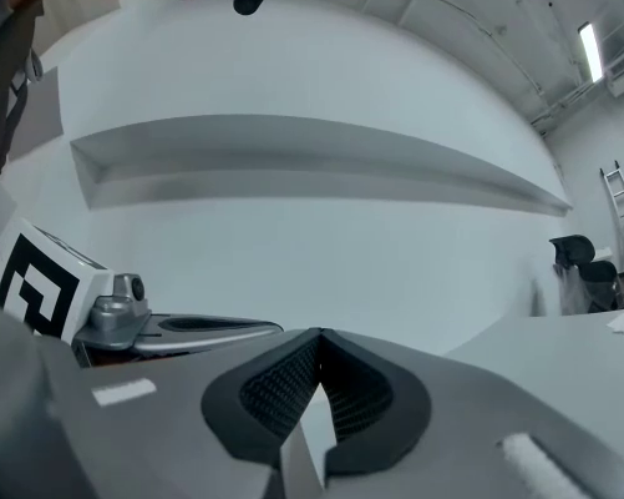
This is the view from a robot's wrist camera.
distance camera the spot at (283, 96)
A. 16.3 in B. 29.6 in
A
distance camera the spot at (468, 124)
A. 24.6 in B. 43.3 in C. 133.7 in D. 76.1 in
A
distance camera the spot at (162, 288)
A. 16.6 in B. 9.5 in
A
